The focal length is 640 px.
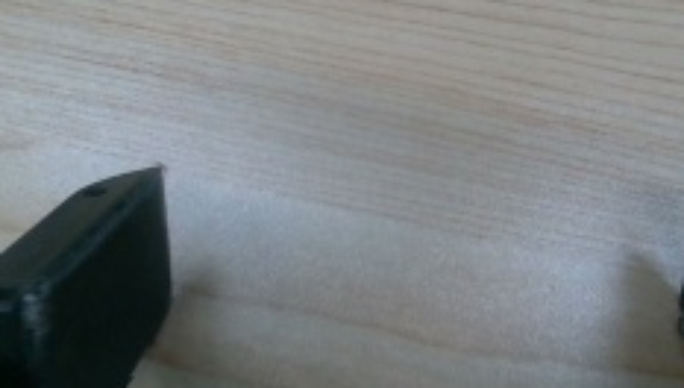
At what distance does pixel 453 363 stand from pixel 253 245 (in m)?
0.037

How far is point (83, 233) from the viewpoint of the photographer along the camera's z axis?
0.237ft

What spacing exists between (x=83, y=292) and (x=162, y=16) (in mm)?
77

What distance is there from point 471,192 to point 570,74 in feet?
0.108

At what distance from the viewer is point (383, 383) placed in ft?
0.317

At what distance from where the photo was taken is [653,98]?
117 millimetres

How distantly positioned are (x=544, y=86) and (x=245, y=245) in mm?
63

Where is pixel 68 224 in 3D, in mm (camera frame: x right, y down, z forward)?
(-31, 4, 74)

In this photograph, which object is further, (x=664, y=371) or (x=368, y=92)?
(x=368, y=92)

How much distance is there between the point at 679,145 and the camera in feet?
0.370

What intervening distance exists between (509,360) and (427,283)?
0.056 feet

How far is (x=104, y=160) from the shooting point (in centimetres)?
11.6

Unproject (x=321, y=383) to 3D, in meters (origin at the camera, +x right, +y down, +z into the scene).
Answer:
(-0.003, 0.029, 0.097)

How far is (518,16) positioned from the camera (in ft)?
0.417

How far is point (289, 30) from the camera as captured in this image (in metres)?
0.127

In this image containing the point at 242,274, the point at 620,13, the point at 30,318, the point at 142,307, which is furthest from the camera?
the point at 620,13

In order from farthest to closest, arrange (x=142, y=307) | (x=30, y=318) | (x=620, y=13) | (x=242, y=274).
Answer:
(x=620, y=13), (x=242, y=274), (x=142, y=307), (x=30, y=318)

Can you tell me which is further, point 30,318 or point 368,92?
point 368,92

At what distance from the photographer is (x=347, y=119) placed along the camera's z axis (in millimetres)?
118

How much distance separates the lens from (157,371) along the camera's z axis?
0.099 metres

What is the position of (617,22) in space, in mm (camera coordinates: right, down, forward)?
(56, -35, 126)
